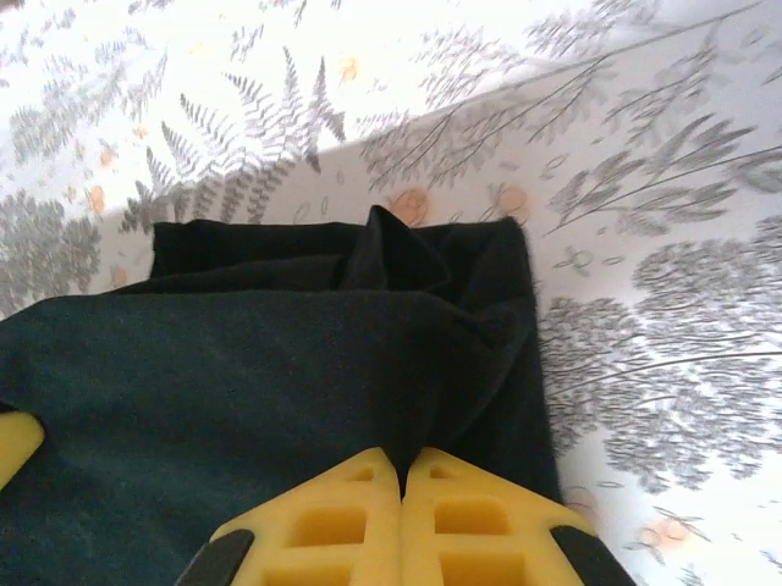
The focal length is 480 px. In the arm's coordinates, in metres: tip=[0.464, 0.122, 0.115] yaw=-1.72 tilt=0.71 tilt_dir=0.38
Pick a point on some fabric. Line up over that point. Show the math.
Fabric: at (612, 125)
Where the gripper would land: (491, 427)
Gap right in the picture ≈ 0.048 m
Gap up in the picture ≈ 0.110 m
Picture right, in the arm's axes = (cos(yaw), sin(yaw)) = (cos(-1.72), sin(-1.72)) = (-0.149, -0.989)
Picture up, in the arm's axes = (-sin(yaw), cos(yaw)) = (0.989, -0.149)
Move = gap right × picture right + gap up × picture up = 0.048 × (-0.149, -0.989) + 0.110 × (0.989, -0.149) = (0.102, -0.064) m
Target = tip + move = (0.464, 0.122) + (0.102, -0.064) = (0.566, 0.058) m
Distance to move = √(0.102² + (-0.064)²) = 0.120 m
Lined up already (within 0.02 m)? 0.120 ≥ 0.02, so no
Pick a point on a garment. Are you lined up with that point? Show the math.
Garment: at (175, 397)
Where the gripper would land: (491, 427)
Gap right in the picture ≈ -0.105 m
Gap up in the picture ≈ 0.013 m
Picture right, in the arm's axes = (cos(yaw), sin(yaw)) = (cos(-1.72), sin(-1.72)) = (-0.149, -0.989)
Picture up, in the arm's axes = (-sin(yaw), cos(yaw)) = (0.989, -0.149)
Move = gap right × picture right + gap up × picture up = -0.105 × (-0.149, -0.989) + 0.013 × (0.989, -0.149) = (0.029, 0.102) m
Target = tip + move = (0.464, 0.122) + (0.029, 0.102) = (0.493, 0.224) m
Distance to move = √(0.029² + 0.102²) = 0.106 m
Lined up (within 0.02 m)? 0.106 ≥ 0.02, so no
